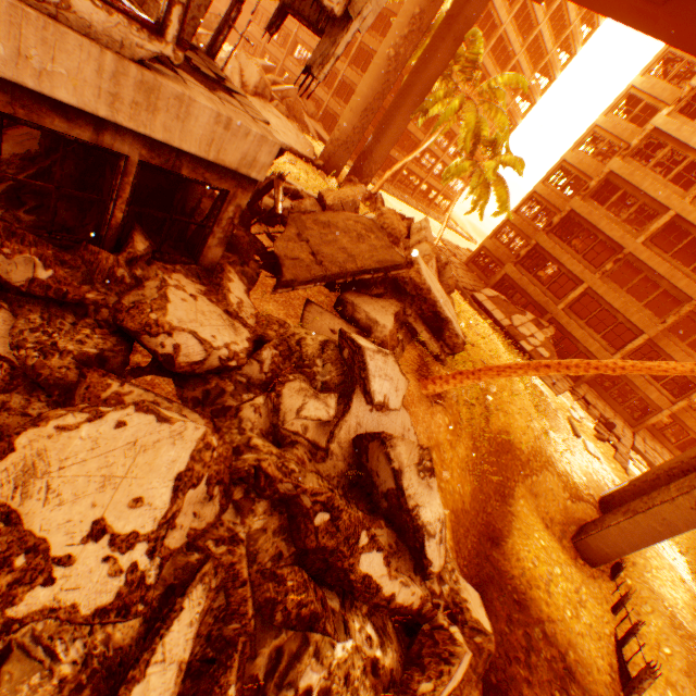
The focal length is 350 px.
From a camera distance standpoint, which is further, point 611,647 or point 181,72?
point 611,647

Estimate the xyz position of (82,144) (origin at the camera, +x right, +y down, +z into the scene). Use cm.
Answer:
(-327, -251, 429)

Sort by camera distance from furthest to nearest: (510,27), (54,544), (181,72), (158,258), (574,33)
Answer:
(574,33) → (510,27) → (158,258) → (181,72) → (54,544)

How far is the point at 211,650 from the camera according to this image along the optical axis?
3.08 meters

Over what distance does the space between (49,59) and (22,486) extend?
4.12 meters

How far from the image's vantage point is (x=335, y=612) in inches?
146

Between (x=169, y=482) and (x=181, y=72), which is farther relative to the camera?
(x=181, y=72)

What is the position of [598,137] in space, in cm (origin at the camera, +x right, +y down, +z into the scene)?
(2023, -1698, 2808)

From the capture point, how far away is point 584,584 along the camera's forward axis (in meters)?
12.9

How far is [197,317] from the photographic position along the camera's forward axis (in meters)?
5.31

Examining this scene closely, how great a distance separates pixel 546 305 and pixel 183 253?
2665cm

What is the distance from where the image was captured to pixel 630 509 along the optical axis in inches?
517

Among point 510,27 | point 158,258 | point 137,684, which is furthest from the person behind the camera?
point 510,27

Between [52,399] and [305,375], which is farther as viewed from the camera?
[305,375]

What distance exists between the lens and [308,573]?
3.96 m

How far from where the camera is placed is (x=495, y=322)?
2453cm

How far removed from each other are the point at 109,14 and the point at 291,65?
150 feet

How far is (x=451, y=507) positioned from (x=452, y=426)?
2390 mm

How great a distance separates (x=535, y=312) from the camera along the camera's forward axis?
4009 cm

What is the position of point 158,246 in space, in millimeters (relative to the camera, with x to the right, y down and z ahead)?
(-3572, -1914, 6551)

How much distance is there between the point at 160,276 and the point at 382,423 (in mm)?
4546

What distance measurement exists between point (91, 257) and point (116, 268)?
1.32 feet

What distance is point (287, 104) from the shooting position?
25.5 meters
